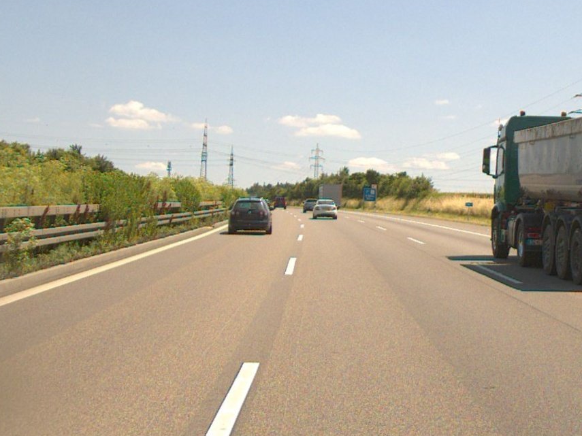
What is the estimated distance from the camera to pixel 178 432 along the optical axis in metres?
7.21

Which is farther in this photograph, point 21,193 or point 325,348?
point 21,193

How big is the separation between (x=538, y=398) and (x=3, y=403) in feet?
13.2

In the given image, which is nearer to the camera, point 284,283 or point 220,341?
point 220,341

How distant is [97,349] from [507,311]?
617 centimetres

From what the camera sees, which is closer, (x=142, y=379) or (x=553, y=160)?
(x=142, y=379)

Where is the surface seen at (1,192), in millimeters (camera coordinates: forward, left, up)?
(22077, 5674, 484)

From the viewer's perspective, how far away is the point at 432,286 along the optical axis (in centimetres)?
1906

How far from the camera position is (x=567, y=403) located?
27.1 feet

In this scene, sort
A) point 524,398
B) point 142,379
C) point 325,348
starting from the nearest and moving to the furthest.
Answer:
point 524,398 < point 142,379 < point 325,348

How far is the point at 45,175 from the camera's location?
2863 centimetres

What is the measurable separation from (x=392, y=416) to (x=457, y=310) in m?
7.52

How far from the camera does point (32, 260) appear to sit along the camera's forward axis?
20055 mm

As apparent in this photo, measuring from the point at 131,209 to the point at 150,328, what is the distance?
1907 cm

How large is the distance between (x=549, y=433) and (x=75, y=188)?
2216 cm

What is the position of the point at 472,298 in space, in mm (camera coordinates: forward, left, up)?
(16747, -2792, -1172)

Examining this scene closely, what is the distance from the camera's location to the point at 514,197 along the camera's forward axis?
28160 millimetres

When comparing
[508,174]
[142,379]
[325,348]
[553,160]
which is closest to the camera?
[142,379]

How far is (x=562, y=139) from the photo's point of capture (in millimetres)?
22087

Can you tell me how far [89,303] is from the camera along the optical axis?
1579cm

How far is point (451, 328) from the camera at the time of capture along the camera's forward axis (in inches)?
505

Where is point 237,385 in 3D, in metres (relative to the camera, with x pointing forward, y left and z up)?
(8.97, 0.43, -1.29)

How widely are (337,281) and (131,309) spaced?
563 cm
